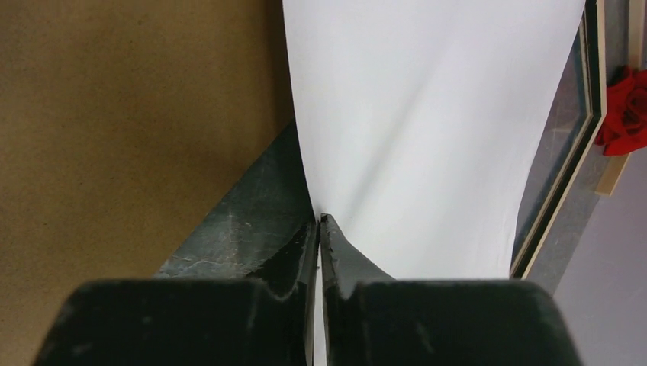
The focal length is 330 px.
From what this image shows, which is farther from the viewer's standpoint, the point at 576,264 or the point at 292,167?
the point at 576,264

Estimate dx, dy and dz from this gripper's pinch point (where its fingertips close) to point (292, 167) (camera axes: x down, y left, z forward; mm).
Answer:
(-25, 13, 14)

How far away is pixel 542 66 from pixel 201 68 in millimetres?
315

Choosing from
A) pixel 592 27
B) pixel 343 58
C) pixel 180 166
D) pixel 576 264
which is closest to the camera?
pixel 180 166

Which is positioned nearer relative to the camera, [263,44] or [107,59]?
[107,59]

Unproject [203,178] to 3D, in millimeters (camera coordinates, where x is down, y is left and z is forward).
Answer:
(-2, 49, 135)

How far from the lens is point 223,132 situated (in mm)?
136

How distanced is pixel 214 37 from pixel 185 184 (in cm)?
5.8

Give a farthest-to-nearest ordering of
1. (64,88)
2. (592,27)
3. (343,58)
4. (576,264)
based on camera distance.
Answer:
1. (576,264)
2. (592,27)
3. (343,58)
4. (64,88)

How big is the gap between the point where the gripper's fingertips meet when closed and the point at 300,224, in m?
0.029

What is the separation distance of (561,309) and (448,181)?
564mm

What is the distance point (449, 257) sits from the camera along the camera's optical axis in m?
0.279

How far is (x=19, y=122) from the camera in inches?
3.78

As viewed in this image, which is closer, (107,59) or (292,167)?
(107,59)

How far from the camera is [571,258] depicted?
0.638m

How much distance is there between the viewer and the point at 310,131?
155mm

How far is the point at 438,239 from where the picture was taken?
0.855 feet

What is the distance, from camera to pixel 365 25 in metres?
0.159

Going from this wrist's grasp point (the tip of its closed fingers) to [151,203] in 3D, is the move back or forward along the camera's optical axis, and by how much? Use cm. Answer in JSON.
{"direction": "back", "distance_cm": 2.4}

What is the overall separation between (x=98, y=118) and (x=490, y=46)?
0.244 m

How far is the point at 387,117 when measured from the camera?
0.186 m

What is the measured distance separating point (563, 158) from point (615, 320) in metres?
0.365

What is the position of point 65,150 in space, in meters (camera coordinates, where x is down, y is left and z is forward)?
(-0.011, 0.082, 0.104)

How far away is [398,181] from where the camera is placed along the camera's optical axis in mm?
209

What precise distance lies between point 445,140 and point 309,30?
0.132 m

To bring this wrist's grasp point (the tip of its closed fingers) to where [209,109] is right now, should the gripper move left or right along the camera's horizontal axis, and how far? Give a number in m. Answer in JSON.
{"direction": "left", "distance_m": 0.043}

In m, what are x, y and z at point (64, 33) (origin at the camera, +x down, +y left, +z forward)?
(-0.045, 0.076, 0.097)
